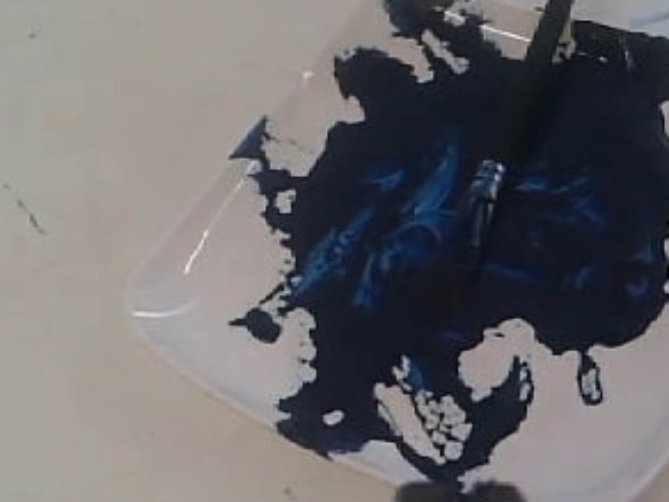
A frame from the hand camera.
1. What's the z-distance of point (x=253, y=1) from the camera? Give it in cm. No need to be exact. Leave out the unit.
60
2. Camera-to-point (x=230, y=136) range? Give it in cm. No need to be exact. Leave out the unit.
55
3. In this photo, does point (x=397, y=46) lie less than 30 centimetres from the point the shot was taken from?
no
4. distance from point (x=408, y=216) to point (x=248, y=459)? Give it in cm. No need to be exact. Leave out the unit.
13
5. From where the camera is, is point (x=408, y=216) the more distant one compared to point (x=539, y=468)?
yes
6. What distance is there between point (x=230, y=136) and point (x=136, y=425)? Give it in cm. No need to be exact. Leave out the unit.
16
7. How much distance lies between point (x=539, y=468) and point (x=253, y=1), point to point? Give it in cm. No need to be exact. Leave out the unit.
32
